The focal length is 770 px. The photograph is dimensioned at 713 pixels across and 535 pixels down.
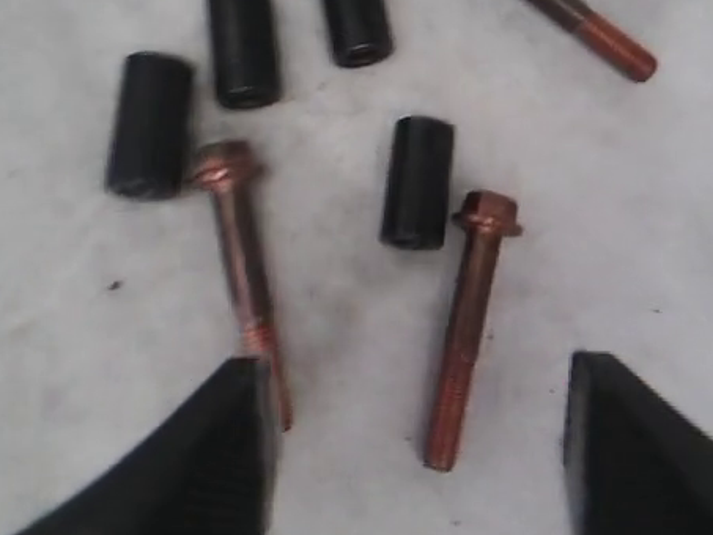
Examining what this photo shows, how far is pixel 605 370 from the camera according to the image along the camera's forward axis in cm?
10.6

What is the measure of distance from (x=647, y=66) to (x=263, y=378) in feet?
0.544

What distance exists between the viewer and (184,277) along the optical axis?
20.2 cm

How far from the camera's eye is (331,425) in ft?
0.679

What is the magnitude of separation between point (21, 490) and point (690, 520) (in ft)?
0.538

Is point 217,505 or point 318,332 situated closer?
point 217,505

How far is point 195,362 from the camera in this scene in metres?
0.201

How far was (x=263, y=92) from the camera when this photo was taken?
0.198 m

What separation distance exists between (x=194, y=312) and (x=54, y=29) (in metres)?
0.079

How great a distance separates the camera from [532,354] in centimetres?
21.8

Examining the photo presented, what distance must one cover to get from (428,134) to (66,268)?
9.6 centimetres

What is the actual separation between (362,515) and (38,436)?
0.081 m

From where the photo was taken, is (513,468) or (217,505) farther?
(513,468)

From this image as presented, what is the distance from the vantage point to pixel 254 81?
0.195 metres

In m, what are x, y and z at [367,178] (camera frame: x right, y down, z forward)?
(0.003, -0.024, 0.210)

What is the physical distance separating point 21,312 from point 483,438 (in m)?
0.121

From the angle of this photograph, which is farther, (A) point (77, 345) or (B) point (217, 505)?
(A) point (77, 345)

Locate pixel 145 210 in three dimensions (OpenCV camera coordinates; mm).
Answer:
(-53, -15, 200)

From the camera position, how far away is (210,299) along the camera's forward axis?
0.664ft

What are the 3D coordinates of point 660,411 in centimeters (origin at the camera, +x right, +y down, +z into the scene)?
(3.7, 1.8, 9.5)

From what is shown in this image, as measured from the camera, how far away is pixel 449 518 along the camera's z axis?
0.212 meters
